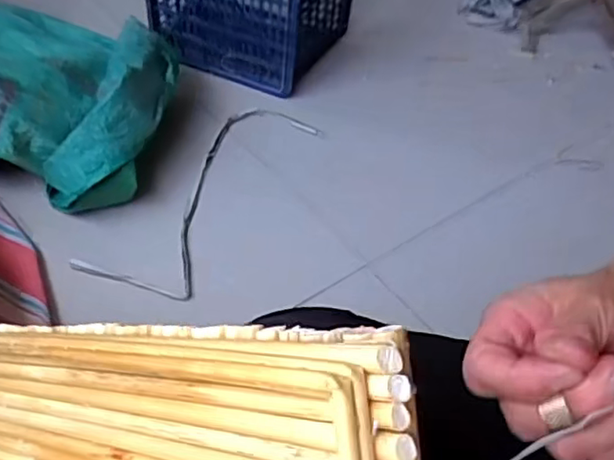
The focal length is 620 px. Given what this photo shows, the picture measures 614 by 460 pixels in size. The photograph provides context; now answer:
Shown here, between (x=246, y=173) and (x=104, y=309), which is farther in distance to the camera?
(x=246, y=173)

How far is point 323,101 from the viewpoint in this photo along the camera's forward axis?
1172 millimetres

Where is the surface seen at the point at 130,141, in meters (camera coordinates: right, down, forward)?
(-0.248, -0.125, 0.855)

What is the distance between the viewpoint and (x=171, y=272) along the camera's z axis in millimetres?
857

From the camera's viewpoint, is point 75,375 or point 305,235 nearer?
point 75,375

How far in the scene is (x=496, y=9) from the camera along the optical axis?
4.746 feet

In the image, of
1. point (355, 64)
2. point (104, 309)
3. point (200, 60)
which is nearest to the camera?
point (104, 309)

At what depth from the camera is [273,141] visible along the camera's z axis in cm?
106.3

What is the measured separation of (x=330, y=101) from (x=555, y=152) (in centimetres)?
42.4

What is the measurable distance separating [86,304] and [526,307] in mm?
673

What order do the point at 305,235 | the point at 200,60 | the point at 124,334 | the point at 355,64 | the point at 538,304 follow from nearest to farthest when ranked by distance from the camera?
the point at 124,334 → the point at 538,304 → the point at 305,235 → the point at 200,60 → the point at 355,64

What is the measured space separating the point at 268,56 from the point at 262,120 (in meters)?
0.129

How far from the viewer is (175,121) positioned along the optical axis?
114.1 centimetres

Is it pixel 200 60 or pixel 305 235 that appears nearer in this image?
pixel 305 235

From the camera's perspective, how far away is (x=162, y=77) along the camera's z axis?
36.41 inches

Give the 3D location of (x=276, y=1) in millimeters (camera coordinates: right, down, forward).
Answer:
(-53, -389, 1044)

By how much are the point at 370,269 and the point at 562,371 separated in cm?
66.5

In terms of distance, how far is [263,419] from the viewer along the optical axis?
7.51 inches

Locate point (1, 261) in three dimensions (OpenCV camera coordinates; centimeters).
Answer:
(-42.8, 4.4, 84.6)

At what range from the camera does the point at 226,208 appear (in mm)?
945

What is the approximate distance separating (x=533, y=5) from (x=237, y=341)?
148.2 centimetres

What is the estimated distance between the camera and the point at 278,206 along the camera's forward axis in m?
0.964

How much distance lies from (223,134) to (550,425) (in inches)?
34.33
